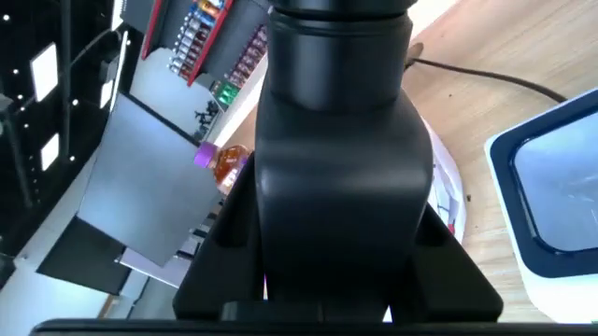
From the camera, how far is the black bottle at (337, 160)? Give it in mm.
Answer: Looks like 61 millimeters.
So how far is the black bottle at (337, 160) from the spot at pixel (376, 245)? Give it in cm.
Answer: roughly 2.5 centimeters
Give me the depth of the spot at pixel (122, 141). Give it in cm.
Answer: It's roughly 62.0 centimeters from the lens.
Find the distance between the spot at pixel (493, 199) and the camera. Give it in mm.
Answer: Somewhere near 258 millimeters.
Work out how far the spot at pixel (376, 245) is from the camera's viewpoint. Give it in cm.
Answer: Looks like 7.2 centimeters.
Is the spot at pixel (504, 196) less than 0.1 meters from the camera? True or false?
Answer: false
